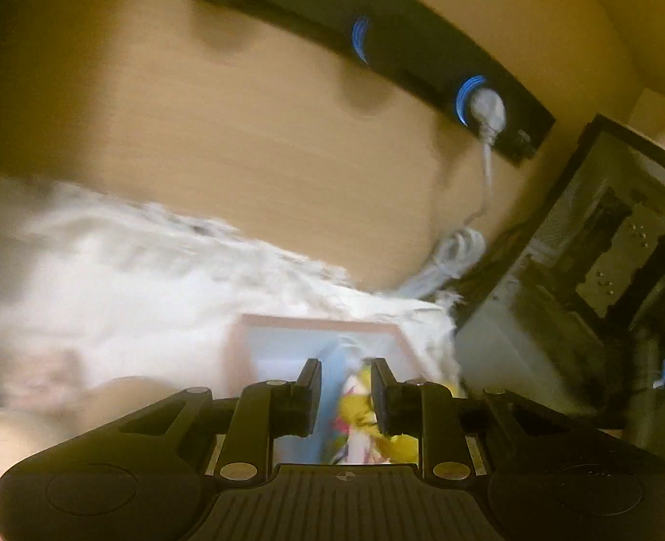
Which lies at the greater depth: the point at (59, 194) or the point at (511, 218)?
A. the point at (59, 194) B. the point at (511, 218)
B
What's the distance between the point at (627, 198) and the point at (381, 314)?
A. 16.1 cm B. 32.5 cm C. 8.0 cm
B
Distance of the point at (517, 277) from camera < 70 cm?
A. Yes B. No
A
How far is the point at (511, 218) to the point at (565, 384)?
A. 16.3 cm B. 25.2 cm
B
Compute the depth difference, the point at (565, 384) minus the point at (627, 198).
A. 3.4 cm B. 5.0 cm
B
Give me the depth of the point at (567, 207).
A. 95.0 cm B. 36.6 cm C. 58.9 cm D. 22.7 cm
B
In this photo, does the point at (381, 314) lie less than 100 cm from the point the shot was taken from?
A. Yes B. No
A
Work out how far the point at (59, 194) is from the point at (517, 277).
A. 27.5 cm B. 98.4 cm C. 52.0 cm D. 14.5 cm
C
